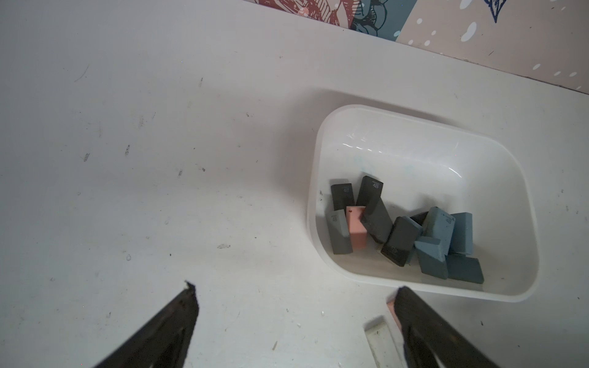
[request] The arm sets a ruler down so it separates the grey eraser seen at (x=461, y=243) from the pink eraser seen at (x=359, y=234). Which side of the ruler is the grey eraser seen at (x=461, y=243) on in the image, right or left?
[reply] right
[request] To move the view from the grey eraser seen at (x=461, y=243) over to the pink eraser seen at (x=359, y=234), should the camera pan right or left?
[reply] left
